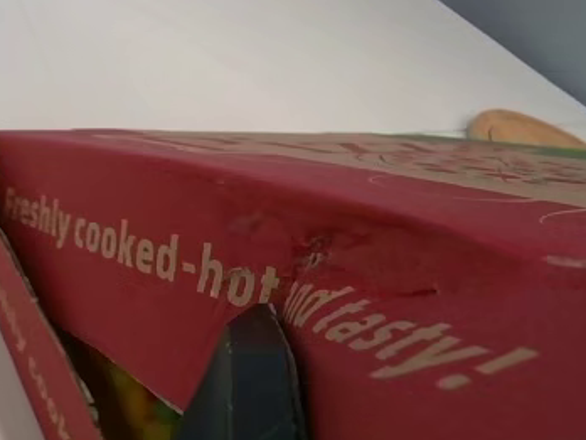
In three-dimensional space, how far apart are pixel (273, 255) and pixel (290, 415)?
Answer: Somewhere around 3.7 cm.
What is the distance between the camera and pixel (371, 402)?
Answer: Close to 6.4 cm.
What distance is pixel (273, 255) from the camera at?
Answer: The depth is 10.0 cm.
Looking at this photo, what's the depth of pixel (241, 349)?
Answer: Around 7.6 cm.
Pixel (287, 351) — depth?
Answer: 7.7 cm from the camera.
